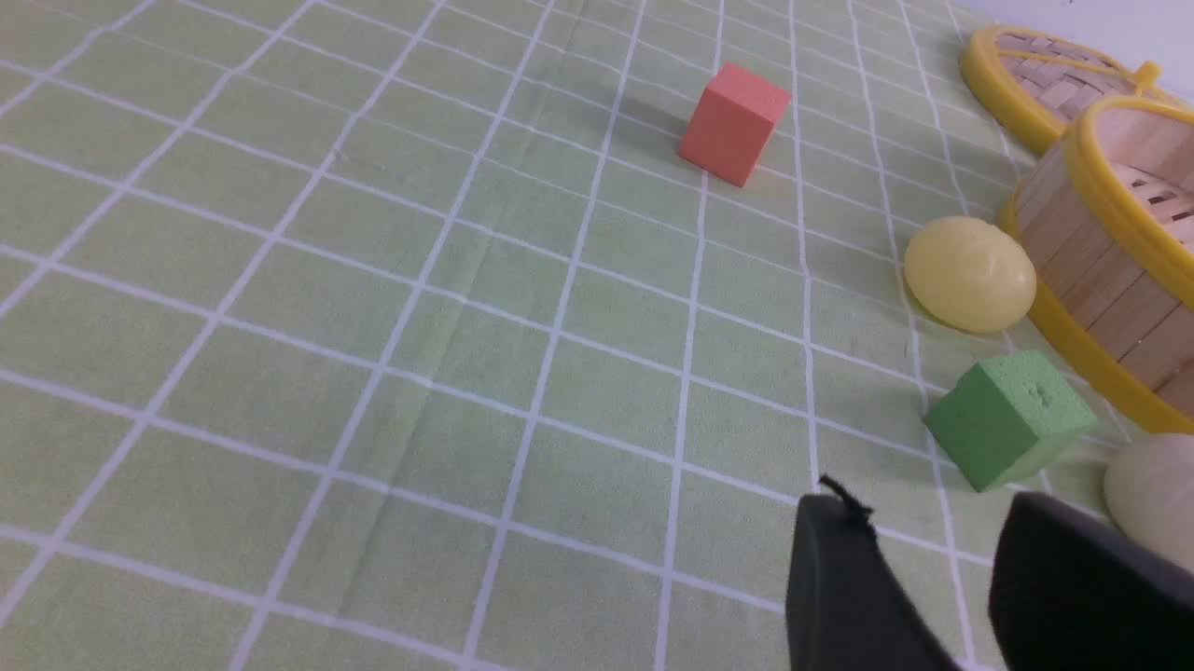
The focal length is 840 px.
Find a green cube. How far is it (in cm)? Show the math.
Pixel: (1013, 413)
Edges: (954, 462), (1060, 374)
Size in pixels = √((1060 − 954)² + (462 − 374)²) = 138 px
True size ≈ 5.0 cm
Distance = focal length × true size ÷ size in pixels = 840 × 5.0 ÷ 138 = 30.4 cm
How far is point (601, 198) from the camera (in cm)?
37.1
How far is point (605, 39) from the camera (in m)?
0.477
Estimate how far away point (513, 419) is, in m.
0.273
